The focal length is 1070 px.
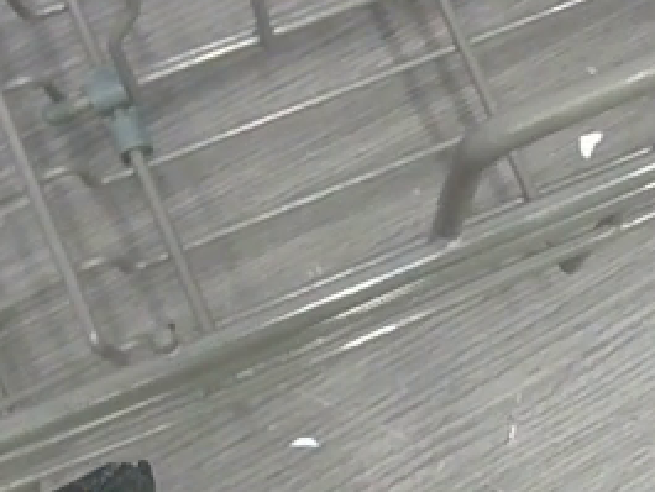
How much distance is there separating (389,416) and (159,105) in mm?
133

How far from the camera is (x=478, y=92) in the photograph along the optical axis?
14.52 inches

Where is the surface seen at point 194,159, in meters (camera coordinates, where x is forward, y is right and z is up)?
(0.378, -0.043, 0.028)

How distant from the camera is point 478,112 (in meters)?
0.379

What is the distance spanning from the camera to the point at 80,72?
0.389 meters

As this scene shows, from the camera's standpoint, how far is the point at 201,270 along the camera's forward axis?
36.8cm

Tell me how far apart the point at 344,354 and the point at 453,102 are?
9.7 cm

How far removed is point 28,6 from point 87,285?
99 millimetres

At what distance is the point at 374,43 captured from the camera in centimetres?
38.7

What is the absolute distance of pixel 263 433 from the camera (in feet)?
1.154

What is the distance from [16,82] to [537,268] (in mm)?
186

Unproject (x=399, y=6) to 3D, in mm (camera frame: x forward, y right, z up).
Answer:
(390, 27, 84)

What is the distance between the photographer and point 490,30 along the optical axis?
382 mm

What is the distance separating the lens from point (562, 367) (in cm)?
35.2

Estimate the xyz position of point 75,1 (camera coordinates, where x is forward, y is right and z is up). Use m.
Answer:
(0.388, -0.083, 0.081)

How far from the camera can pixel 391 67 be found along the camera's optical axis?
0.384m
